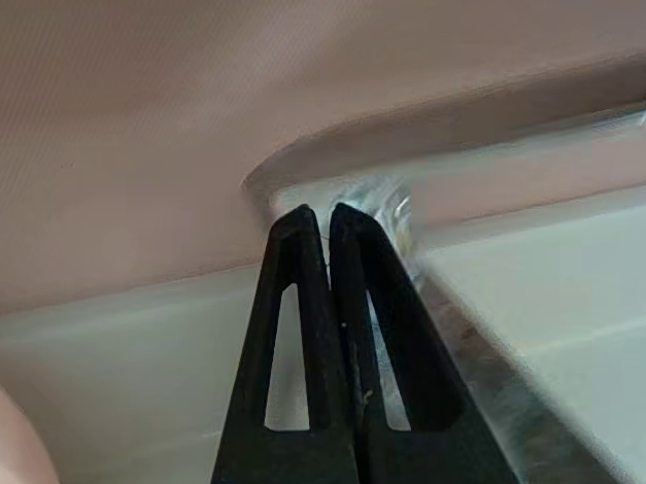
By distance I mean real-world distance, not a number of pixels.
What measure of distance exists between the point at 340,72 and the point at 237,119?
0.128 feet

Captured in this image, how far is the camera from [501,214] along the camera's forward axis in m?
0.295

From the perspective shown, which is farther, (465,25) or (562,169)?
(562,169)

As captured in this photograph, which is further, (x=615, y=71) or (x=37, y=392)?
(x=615, y=71)

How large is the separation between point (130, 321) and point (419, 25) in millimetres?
147

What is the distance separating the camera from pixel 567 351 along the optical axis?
1.092 feet

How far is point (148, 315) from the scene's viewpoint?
0.244 metres

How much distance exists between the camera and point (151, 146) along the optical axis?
0.718 feet

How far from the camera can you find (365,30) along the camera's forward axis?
0.227m

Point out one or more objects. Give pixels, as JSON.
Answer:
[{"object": "faucet", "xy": [530, 434]}]

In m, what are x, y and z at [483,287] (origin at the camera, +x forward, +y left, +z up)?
(0.295, -0.069, -0.020)

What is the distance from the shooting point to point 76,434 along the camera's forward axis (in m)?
0.255

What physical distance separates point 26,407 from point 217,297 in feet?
0.273

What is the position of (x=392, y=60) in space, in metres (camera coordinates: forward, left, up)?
(0.236, -0.023, 0.063)

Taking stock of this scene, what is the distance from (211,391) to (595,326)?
192mm

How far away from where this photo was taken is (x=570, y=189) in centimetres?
30.3

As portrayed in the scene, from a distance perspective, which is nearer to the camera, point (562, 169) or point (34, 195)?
point (34, 195)

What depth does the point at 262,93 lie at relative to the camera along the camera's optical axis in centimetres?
22.4
